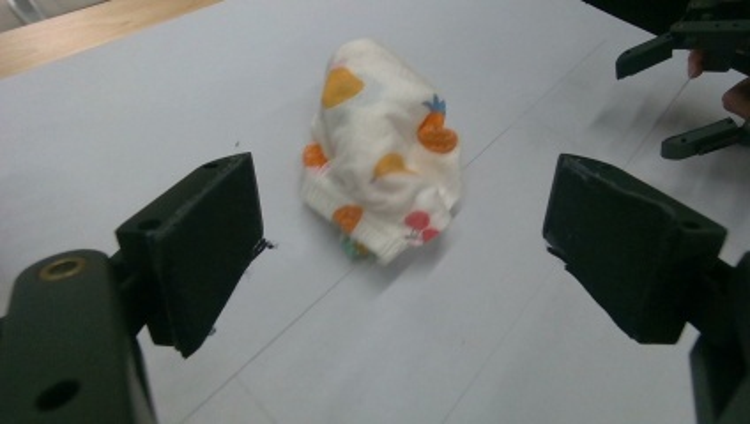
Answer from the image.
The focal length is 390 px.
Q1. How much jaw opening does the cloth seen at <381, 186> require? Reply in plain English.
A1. Around 4.1 inches across.

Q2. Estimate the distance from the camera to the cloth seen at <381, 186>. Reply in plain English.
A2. The depth is 8.5 inches.

